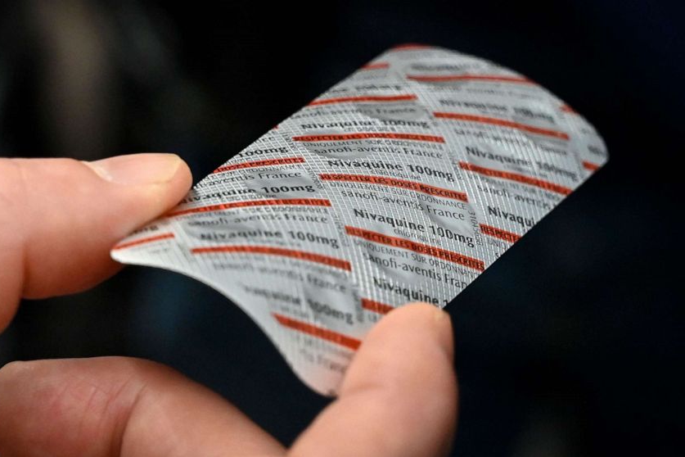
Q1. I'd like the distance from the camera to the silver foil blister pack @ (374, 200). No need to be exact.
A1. Roughly 22 centimeters.

